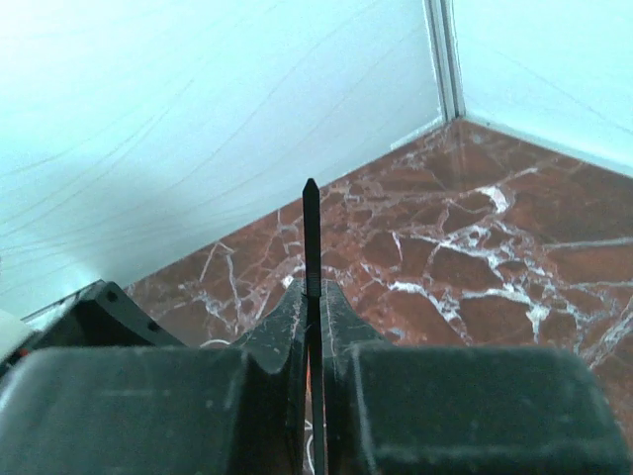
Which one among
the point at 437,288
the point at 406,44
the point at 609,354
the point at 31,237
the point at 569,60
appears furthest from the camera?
the point at 406,44

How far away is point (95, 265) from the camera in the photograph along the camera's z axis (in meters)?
0.66

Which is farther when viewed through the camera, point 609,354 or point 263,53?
point 263,53

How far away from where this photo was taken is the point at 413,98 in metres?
0.71

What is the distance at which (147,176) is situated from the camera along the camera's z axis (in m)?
0.62

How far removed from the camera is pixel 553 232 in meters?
0.42

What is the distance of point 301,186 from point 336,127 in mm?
124

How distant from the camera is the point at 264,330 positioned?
0.304 ft

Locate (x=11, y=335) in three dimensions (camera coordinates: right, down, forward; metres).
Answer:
(-0.170, 0.053, 0.212)

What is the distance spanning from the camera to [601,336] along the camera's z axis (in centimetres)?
31.8

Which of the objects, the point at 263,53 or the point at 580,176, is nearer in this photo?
the point at 580,176

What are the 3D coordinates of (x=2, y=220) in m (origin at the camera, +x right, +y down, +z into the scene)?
(-0.476, -0.031, 0.576)

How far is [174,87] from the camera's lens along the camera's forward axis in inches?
22.41

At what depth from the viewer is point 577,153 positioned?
50.9 cm

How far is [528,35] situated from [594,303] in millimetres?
369

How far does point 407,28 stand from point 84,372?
2.415 ft

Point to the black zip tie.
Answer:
(312,238)

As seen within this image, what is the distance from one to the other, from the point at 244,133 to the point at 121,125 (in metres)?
0.18
